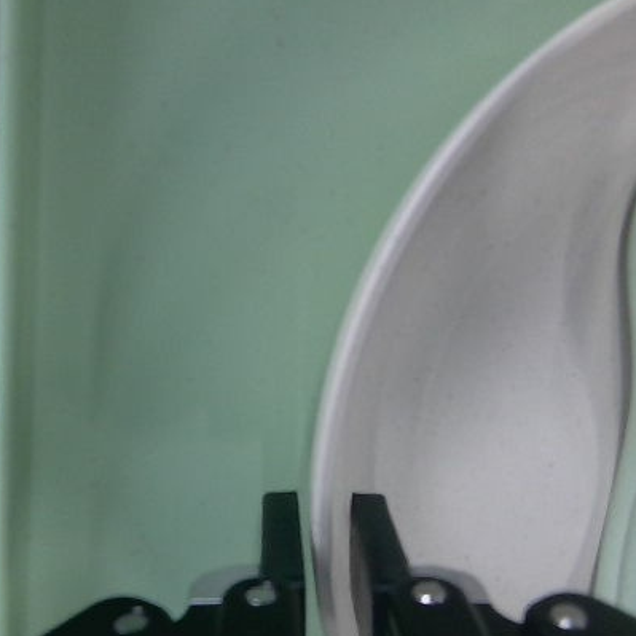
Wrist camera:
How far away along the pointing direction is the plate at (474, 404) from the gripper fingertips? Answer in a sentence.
Along the tool axis, the plate at (474, 404) sits beyond the tool tip by 3.1 cm.
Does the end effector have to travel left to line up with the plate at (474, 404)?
No.
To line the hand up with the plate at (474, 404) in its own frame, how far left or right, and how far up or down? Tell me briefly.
You'd move 3.8 cm to the right and 2.3 cm up.
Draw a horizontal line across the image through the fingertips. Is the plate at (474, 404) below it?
No.
